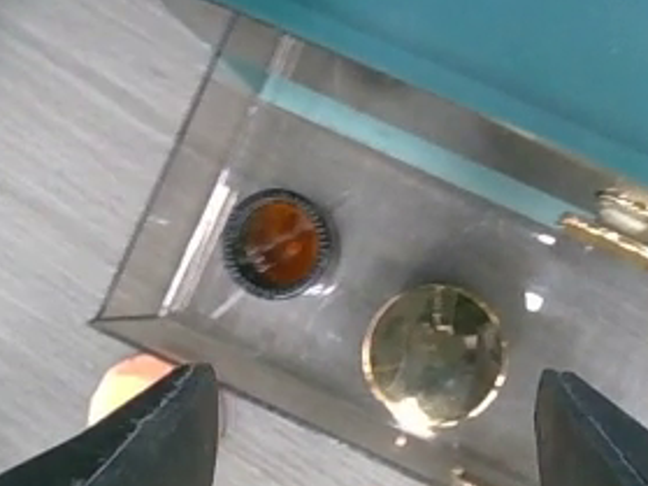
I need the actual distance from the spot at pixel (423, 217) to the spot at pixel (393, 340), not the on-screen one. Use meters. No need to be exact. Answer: 0.08 meters.
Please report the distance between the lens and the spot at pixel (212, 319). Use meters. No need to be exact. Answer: 0.42 meters.
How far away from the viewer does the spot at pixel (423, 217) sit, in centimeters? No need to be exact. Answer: 41 centimeters.
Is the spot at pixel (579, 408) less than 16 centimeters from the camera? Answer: Yes.
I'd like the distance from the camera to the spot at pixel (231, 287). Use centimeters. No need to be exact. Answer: 42 centimeters.
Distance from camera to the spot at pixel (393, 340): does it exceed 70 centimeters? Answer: No.
